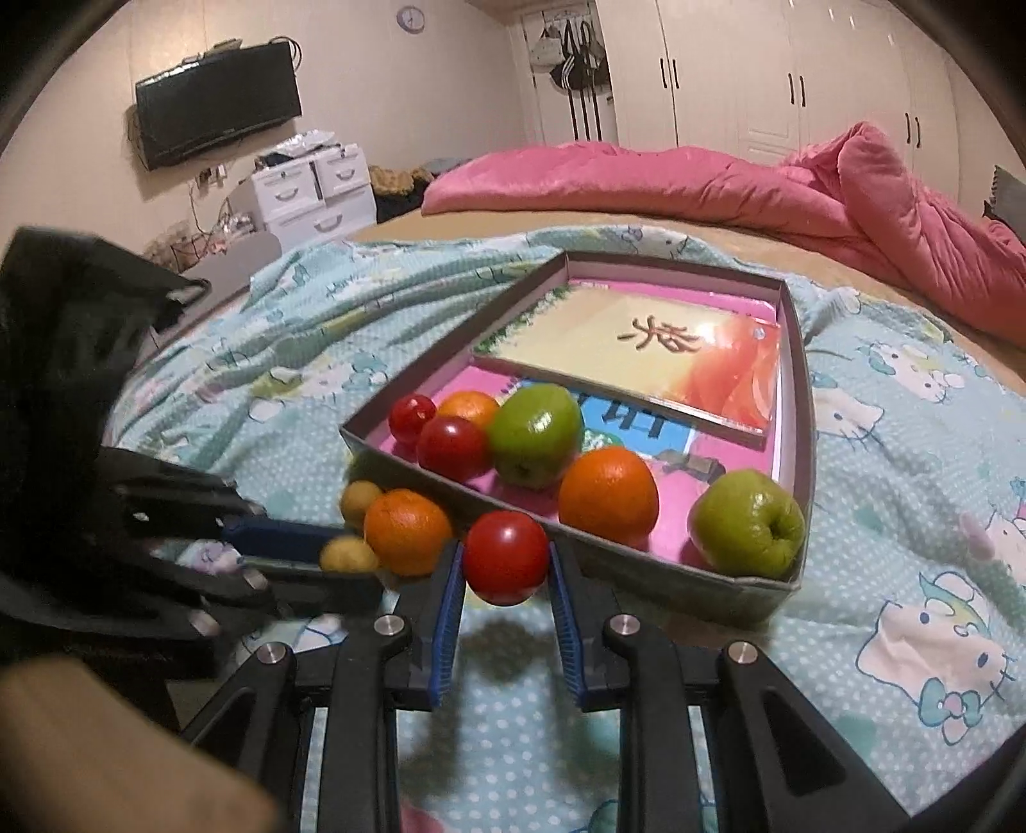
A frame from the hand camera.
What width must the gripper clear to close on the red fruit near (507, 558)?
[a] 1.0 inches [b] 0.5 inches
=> a
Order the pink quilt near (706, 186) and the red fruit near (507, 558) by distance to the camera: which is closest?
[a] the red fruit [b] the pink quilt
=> a
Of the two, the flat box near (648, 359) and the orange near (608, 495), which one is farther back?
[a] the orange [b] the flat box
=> b
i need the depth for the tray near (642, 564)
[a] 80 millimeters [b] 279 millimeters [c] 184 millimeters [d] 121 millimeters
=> d
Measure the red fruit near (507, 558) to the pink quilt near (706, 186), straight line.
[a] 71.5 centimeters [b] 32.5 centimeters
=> a
